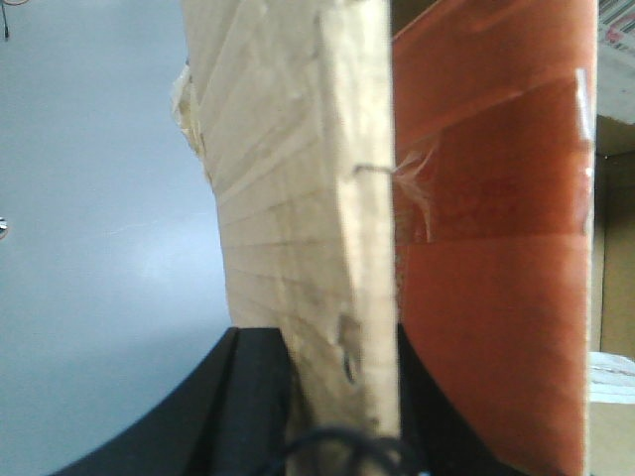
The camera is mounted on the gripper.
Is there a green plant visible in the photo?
No, there is not.
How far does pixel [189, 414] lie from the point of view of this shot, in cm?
Approximately 7.9 cm
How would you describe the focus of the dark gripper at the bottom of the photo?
The dark gripper appears blurred and out of focus.
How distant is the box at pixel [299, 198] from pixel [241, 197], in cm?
Approximately 5.6 cm
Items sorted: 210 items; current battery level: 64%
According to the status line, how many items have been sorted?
210 items
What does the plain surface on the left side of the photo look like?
It is a smooth, plain, pale blue-grey surface.
